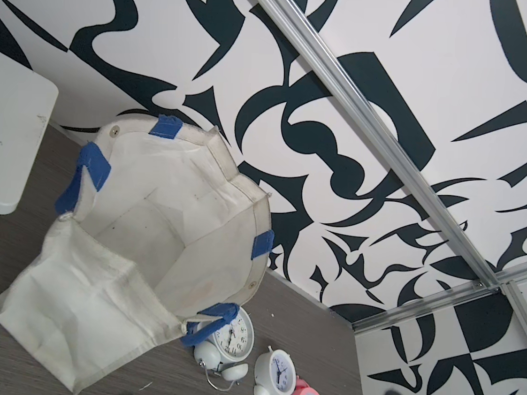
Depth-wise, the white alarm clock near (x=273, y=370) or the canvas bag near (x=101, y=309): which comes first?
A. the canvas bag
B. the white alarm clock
A
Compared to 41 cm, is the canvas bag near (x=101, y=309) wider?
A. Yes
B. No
B
